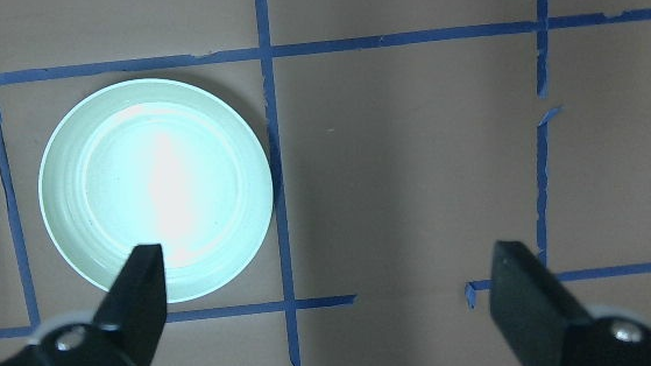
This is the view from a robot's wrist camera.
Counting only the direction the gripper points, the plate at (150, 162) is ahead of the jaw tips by 31 centimetres.
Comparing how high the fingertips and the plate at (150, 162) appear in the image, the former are lower.
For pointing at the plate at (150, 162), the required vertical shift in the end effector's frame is down.
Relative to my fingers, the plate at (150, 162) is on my left.
